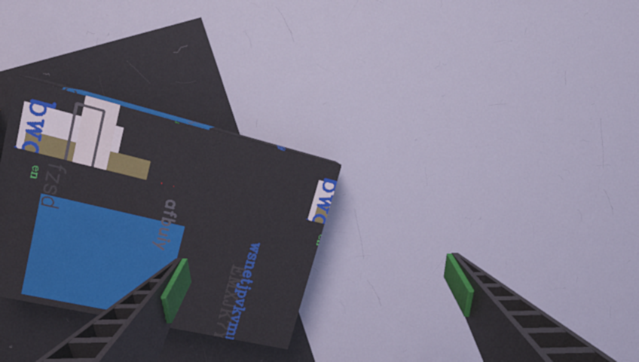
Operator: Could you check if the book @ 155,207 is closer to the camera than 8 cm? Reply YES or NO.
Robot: NO
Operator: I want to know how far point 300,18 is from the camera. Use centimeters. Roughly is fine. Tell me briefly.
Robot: In this image, the depth of point 300,18 is roughly 22 cm.
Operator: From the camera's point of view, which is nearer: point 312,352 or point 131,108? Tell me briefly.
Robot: Measured from the camera, the closer of point 312,352 and point 131,108 is point 131,108.
